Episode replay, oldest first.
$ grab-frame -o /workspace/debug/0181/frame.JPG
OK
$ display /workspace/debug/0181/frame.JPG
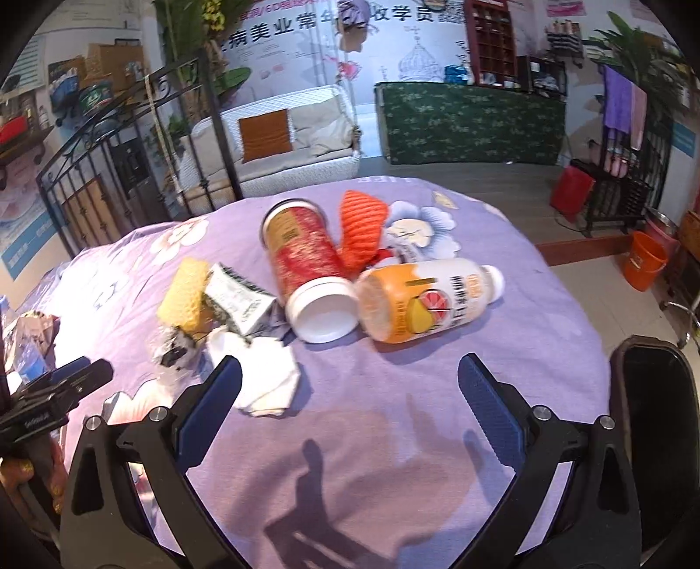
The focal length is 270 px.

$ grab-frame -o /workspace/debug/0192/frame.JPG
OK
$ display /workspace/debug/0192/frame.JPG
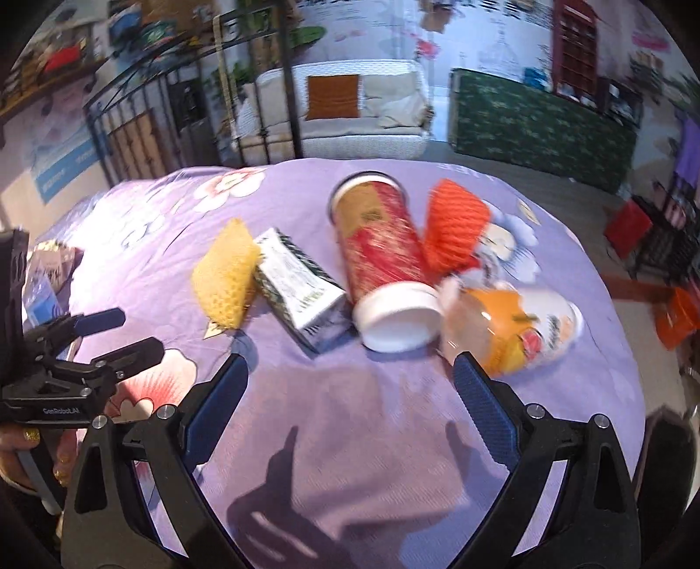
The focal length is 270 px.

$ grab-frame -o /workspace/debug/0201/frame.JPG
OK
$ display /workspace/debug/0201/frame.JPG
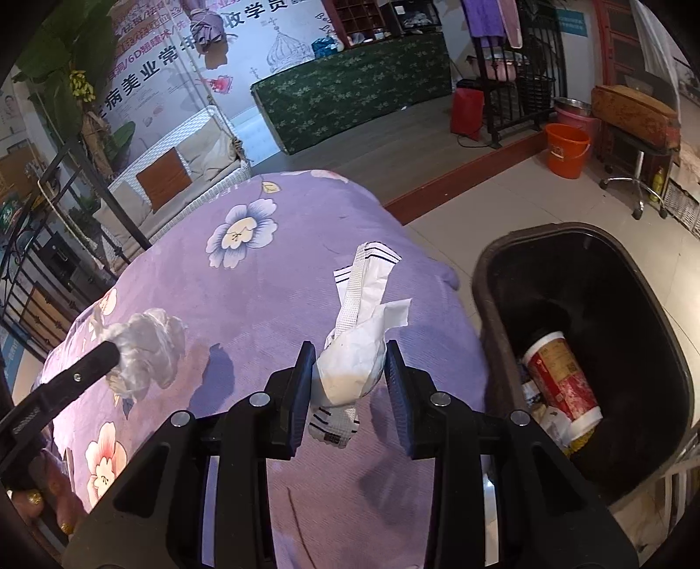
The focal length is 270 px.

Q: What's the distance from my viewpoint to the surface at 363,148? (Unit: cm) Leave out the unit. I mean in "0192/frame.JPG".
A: 123.2
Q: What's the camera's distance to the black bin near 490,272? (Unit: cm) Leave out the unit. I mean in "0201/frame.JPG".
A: 24.9
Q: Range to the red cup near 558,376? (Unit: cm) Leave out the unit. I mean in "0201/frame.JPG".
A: 28.0
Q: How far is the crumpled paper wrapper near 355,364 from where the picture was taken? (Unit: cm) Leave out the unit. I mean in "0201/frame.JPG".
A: 10.1
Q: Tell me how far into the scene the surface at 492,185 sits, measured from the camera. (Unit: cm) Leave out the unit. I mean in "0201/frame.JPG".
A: 123.6
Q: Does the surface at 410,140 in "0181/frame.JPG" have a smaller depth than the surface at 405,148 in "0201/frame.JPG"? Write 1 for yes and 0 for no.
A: 0
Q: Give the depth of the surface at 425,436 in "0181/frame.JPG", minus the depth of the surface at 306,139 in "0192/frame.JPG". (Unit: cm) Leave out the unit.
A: -108.1
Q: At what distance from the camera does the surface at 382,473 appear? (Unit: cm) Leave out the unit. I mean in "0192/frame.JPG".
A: 13.6
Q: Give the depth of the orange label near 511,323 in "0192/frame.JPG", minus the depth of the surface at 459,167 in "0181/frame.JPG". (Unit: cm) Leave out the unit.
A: -181.9
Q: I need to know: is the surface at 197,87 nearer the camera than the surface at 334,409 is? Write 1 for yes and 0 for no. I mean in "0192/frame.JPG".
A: 0
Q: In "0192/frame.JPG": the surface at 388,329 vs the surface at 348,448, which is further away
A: surface at 388,329
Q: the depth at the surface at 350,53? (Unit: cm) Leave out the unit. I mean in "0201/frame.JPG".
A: 165.5
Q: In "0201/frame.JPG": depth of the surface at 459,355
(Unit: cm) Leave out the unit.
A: 18.7
